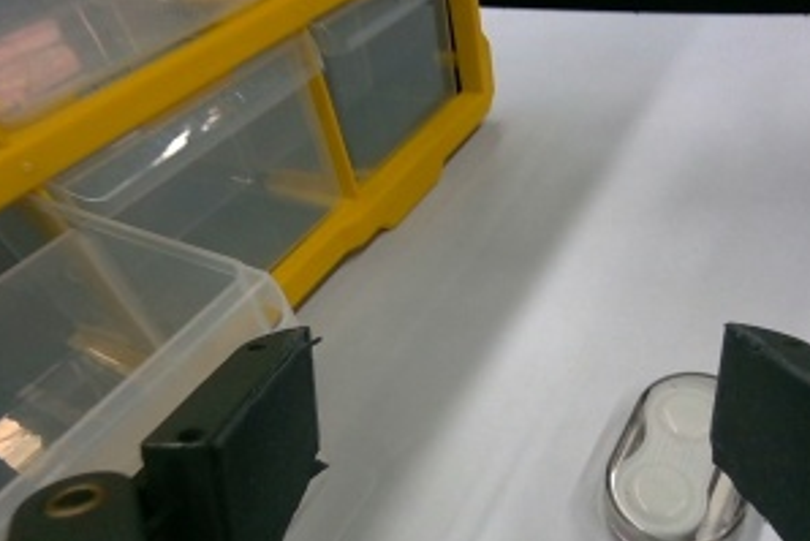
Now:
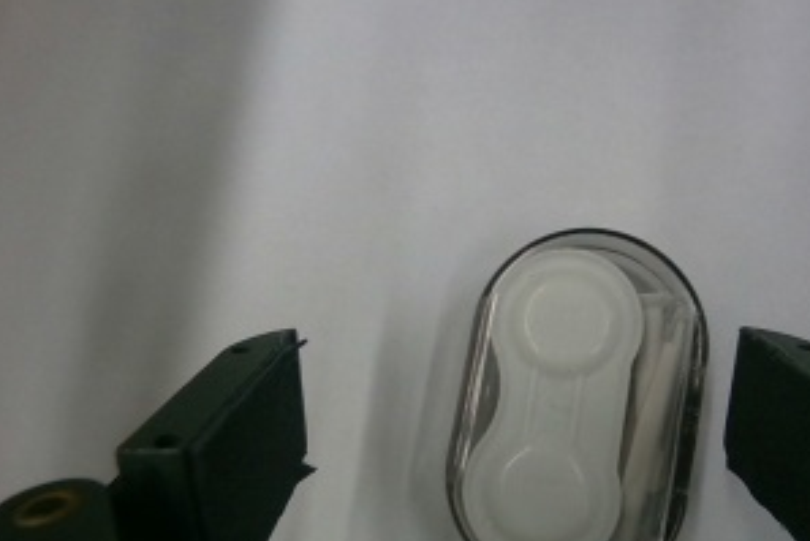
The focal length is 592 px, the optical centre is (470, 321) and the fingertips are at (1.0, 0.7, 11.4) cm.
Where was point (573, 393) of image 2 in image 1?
[687, 450]
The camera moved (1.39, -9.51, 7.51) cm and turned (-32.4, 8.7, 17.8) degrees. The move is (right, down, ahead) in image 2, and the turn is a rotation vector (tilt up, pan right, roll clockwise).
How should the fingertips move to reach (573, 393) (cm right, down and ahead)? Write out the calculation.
In image 1: (687, 450)
Lens distortion: small
Corrected for the turn = (687, 450) rotated by (32.4, -8.7, -17.8) degrees = (575, 48)
Shift in y = 48 − 393 = -345 px
Pixels from centre = 48 − 321 = -273 px
Depth = (focal length × move down − pixels from centre × move ahead) ÷ shift = (592 × (-9.51) − (-273) × 7.51) ÷ (-345) = (-5629.92 − (-2050.23)) ÷ (-345) = -3579.69 ÷ (-345) = 10.4 cm
Right of the camera = (x − centre x) × depth ÷ focal length = (573 − 470) × 10.4 ÷ 592 = 1.8 cm
Down from the camera = (y − centre y) × depth ÷ focal length = (393 − 321) × 10.4 ÷ 592 = 1.3 cm
Offset = (right, down, depth) − fingertips = (1.8, 1.3, 10.4) − (1.0, 0.7, 11.4) = (0.8, 0.6, -1.0) cm
Is that point where the fingertips would close? yes
